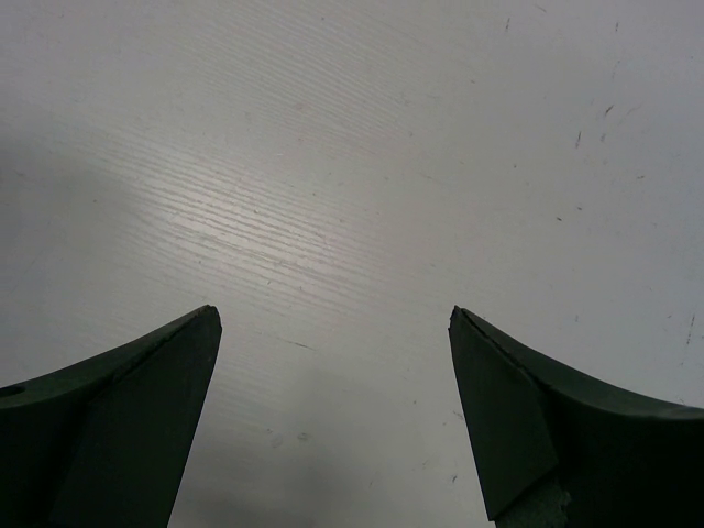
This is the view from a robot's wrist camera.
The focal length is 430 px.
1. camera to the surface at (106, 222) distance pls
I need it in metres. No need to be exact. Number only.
0.24
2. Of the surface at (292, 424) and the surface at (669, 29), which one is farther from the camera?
surface at (669, 29)
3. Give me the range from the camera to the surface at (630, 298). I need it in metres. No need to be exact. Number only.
0.32
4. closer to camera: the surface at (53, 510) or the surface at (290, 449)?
surface at (53, 510)
